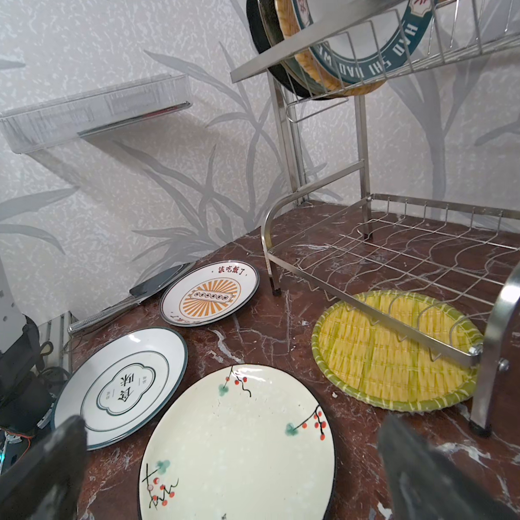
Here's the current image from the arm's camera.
Relative to the gripper's current aim, how far over and up or down is the plate at (238,457)?
A. 1.2 centimetres to the right and 21.4 centimetres up
B. 1.2 centimetres to the right and 21.4 centimetres down
B
